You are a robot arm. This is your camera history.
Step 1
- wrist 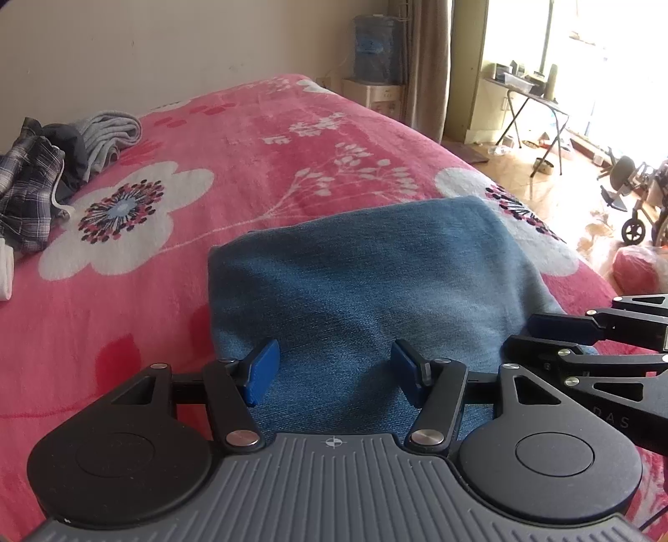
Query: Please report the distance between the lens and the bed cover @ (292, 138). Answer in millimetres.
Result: 427 mm
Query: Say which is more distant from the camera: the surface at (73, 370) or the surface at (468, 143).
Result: the surface at (468, 143)
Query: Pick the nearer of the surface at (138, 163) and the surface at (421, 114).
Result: the surface at (138, 163)
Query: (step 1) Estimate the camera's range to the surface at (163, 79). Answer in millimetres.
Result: 1111 mm
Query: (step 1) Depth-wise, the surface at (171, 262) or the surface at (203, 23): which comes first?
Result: the surface at (171, 262)
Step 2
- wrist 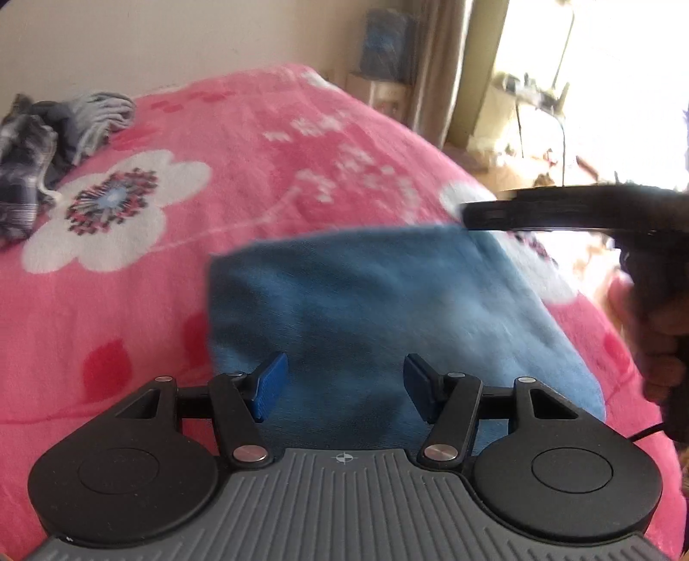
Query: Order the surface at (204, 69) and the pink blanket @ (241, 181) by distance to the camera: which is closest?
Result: the pink blanket @ (241, 181)
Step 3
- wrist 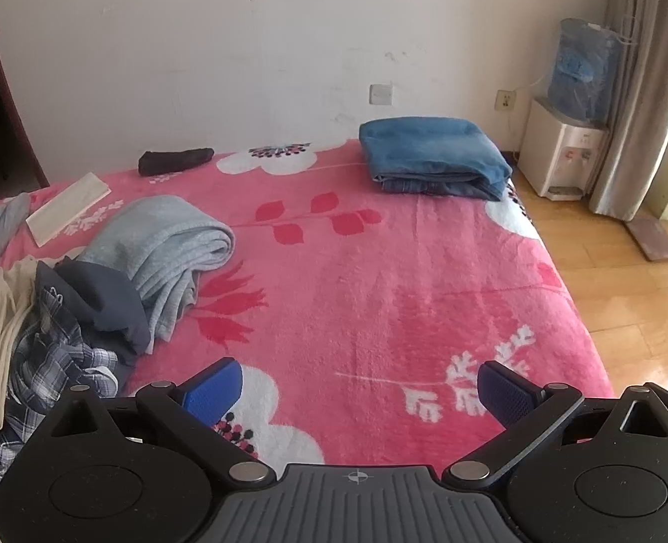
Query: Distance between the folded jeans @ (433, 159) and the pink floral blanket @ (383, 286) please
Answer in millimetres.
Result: 232 mm
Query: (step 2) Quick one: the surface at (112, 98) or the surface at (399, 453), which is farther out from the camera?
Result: the surface at (112, 98)
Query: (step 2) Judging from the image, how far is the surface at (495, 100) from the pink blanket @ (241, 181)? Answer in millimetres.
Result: 1766 mm
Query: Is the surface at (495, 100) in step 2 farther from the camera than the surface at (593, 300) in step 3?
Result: yes
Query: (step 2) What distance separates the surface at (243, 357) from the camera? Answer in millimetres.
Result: 162 mm
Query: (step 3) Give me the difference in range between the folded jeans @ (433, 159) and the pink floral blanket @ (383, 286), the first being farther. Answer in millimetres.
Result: 94 mm
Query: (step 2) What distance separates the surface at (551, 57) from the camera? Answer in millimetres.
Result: 1346 mm
